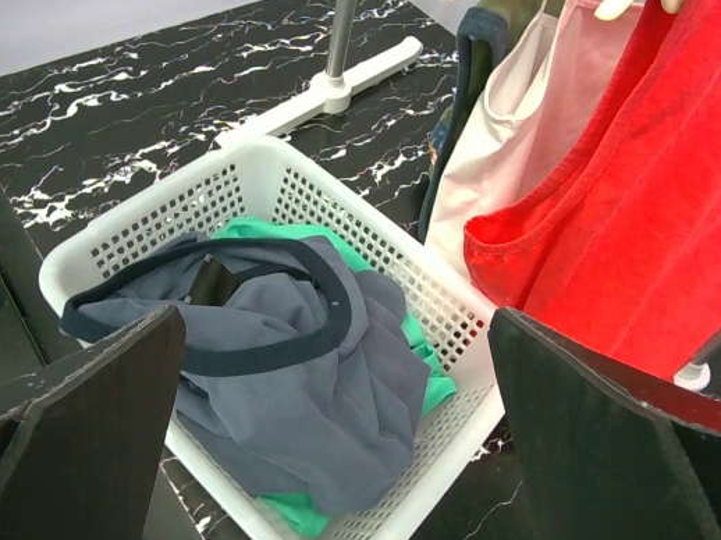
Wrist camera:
Question: Relative to the gripper's fingertips, which is closer, the white basket near (266, 180) or the green garment near (297, 507)?
Answer: green garment

Question: Would the red cloth near (636, 248) need to be nudged right or left to be horizontally centred in the image?
Answer: left

Question: Is the white basket near (266, 180) a place that the red cloth near (636, 248) reaches by moving closer to the camera or farther from the camera?
Answer: farther

Question: To get the red cloth near (636, 248) to the green garment near (297, 507), which way does it have to go in the frame: down or up?
Answer: down

